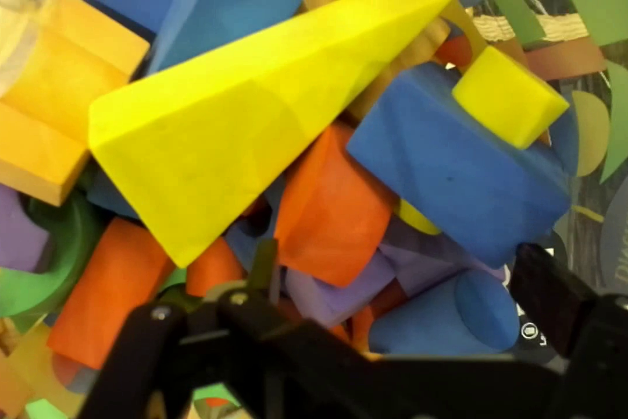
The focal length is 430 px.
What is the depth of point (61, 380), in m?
0.22
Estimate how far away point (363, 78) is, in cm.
16.1
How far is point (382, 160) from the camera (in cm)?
16.0
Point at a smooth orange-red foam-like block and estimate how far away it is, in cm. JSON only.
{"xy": [129, 265], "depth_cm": 22.3}
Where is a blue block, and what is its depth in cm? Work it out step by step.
Pixel: (484, 187)
Opposite edges: (381, 97), (546, 230)
Size in the image = √((546 - 381)² + (230 - 97)²) = 212 px
Real size ≈ 7.7 cm
Depth = focal length · real size / size in the image = 430 · 7.7 / 212 = 15.6 cm
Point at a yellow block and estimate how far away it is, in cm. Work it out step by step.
Pixel: (512, 102)
Opposite edges: (468, 69), (546, 128)
Size in the image = √((546 - 468)² + (128 - 69)²) = 98 px
Real size ≈ 3.6 cm
Depth = focal length · real size / size in the image = 430 · 3.6 / 98 = 15.8 cm
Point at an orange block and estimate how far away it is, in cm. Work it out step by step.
Pixel: (336, 201)
Opposite edges: (307, 273), (353, 160)
Size in the image = √((353 - 307)² + (273 - 160)²) = 122 px
Real size ≈ 4.9 cm
Depth = focal length · real size / size in the image = 430 · 4.9 / 122 = 17.3 cm
